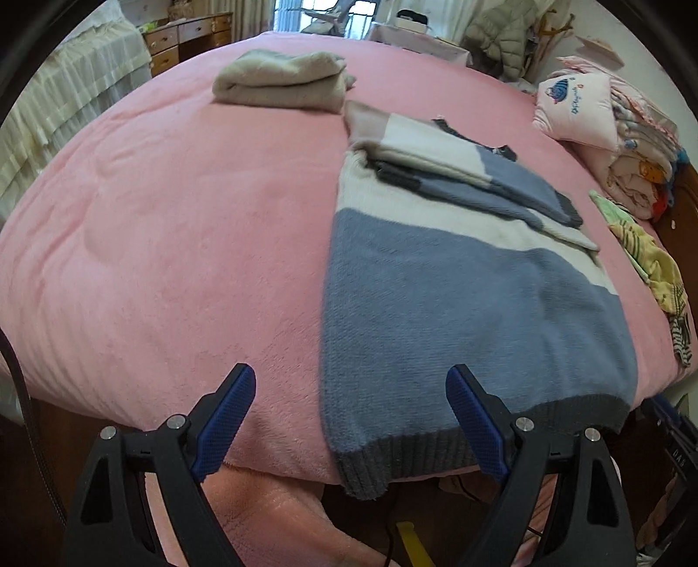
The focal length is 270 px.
What distance is the surface at (487, 264) from the camera at? A rough figure will do. Approximately 22 cm
How far is the pink bed seen at (174, 217) located from the surface at (381, 222)? A rough figure will do. Approximately 18 cm
Which of the pink bed seen at (174, 217) and the folded beige garment seen at (279, 80) is at the greater distance from the camera? The folded beige garment
What's the range from the camera to the surface at (307, 141)? A rough figure will do. Approximately 28 cm
